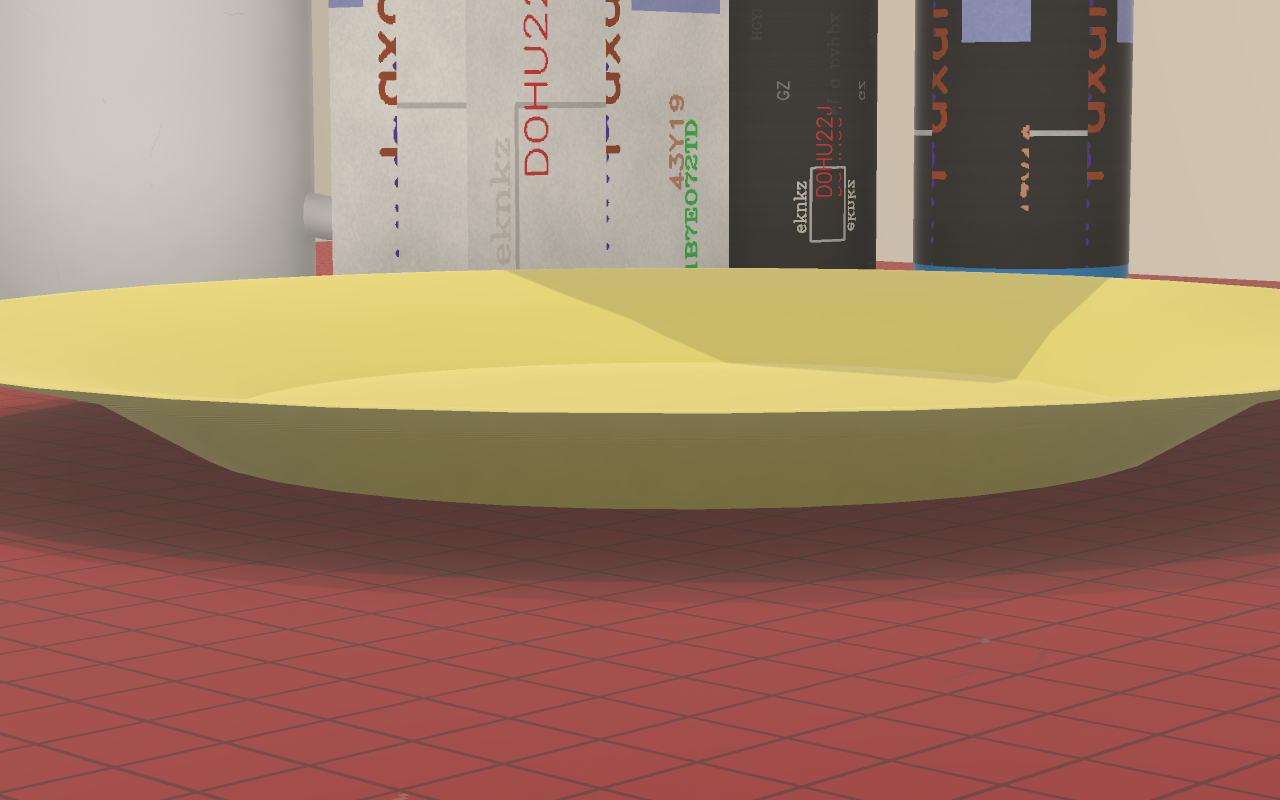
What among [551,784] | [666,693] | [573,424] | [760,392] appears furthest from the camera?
[760,392]

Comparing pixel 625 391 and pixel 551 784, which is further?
pixel 625 391

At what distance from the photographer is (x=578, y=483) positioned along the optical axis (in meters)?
0.302

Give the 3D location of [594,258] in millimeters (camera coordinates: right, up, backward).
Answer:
(-9, 29, -528)

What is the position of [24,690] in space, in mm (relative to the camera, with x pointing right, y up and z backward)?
(-51, -24, -214)

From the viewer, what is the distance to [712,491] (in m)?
0.303

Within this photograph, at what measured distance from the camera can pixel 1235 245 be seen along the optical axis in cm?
398.6

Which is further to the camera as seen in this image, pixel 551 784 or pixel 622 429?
pixel 622 429

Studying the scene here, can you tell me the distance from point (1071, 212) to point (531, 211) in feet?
0.348

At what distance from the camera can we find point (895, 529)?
29.3 centimetres

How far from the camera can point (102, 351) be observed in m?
0.389

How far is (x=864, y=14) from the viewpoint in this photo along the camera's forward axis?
0.591 m

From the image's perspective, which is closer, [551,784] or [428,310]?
[551,784]

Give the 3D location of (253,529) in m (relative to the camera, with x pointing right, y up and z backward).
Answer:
(-0.044, -0.015, -0.295)

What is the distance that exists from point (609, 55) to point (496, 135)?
0.039 metres

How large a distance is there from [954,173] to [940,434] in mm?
232

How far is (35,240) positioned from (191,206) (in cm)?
3.4

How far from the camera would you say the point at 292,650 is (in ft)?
0.753

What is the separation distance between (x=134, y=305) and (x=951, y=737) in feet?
0.841

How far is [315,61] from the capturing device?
16.901 ft

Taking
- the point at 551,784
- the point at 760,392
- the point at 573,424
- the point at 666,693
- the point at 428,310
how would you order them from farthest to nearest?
the point at 428,310 > the point at 760,392 > the point at 573,424 > the point at 666,693 > the point at 551,784

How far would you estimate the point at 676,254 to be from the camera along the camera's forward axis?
55.0 cm

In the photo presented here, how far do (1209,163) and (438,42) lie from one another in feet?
11.917
